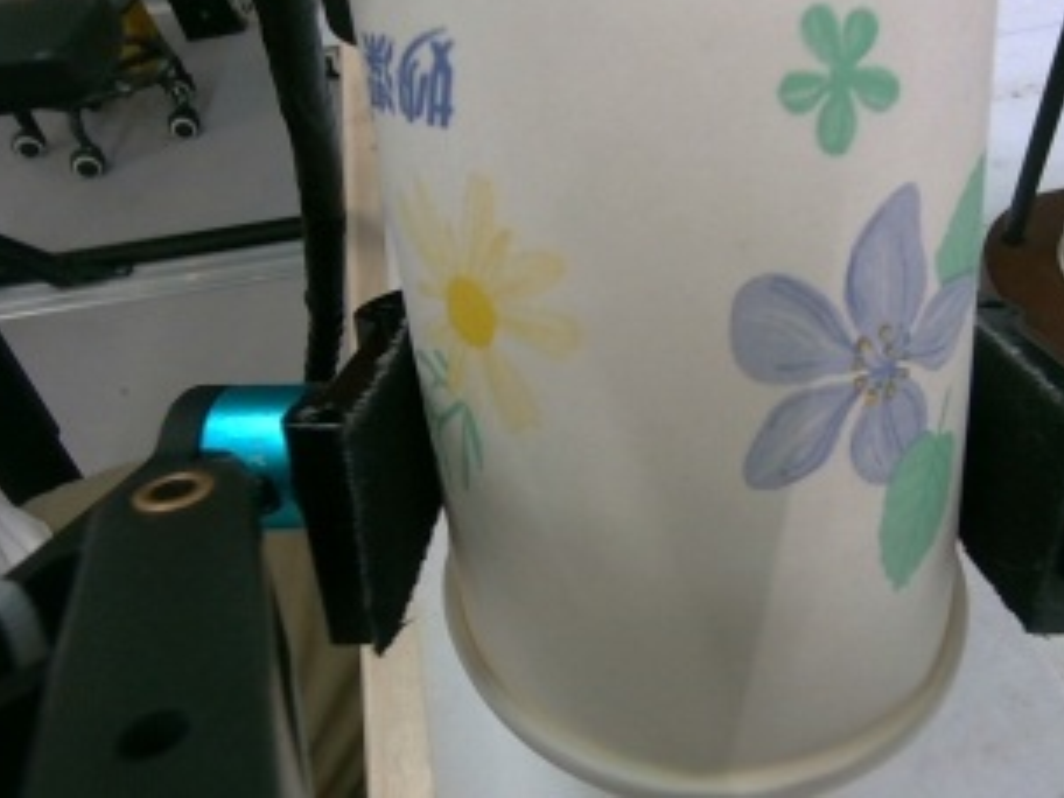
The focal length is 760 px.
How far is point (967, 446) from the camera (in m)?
0.09
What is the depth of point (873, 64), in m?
0.06
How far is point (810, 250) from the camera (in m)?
0.06
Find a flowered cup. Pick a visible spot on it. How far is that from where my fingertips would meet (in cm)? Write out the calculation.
Where the fingertips would meet: at (678, 421), depth ≈ 11.2 cm
Flowered cup: at (684, 131), depth ≈ 5.8 cm
Forward = object depth - fingertip depth = 5.8 - 11.2 = -5.4 cm
Right of the fingertips ≈ -0.4 cm
Down from the fingertips ≈ -2.5 cm
Straight-line distance = √(forward² + right² + down²) = √((-5.4)² + (-0.4)² + (-2.5)²) = 6.0 cm
